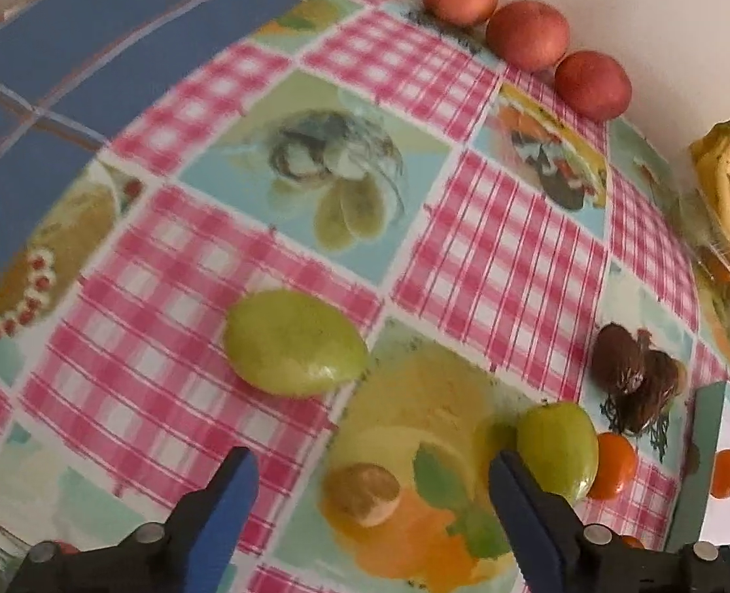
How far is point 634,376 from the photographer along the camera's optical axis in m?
0.182

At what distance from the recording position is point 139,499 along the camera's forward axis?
0.122 m

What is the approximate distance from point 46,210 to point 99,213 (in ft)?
0.112

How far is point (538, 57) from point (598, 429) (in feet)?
1.039

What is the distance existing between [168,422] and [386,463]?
0.091m

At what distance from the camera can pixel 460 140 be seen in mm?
243

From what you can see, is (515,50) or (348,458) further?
(515,50)

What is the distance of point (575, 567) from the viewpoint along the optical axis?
0.184 ft

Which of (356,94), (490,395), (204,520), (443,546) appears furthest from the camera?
(356,94)

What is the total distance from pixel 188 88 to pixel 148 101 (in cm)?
2.5

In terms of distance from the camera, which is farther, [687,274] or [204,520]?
[687,274]

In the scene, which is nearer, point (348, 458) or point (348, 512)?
point (348, 512)

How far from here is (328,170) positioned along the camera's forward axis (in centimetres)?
20.5

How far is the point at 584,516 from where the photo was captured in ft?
0.562

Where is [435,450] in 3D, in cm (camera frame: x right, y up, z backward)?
(3.1, -6.7, -16.5)

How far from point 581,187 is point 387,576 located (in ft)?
0.930

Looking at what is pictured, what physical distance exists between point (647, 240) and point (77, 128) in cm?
41.4

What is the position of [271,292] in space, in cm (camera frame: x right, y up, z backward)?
(-3.3, 0.2, -13.8)

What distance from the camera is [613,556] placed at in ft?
0.178

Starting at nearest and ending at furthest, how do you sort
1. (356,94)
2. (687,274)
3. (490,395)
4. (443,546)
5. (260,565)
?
(260,565) → (443,546) → (490,395) → (356,94) → (687,274)

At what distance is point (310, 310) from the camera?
0.453 feet

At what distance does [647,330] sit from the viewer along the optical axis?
23.7 centimetres

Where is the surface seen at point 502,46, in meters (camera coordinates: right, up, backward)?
(0.125, 0.237, -0.307)
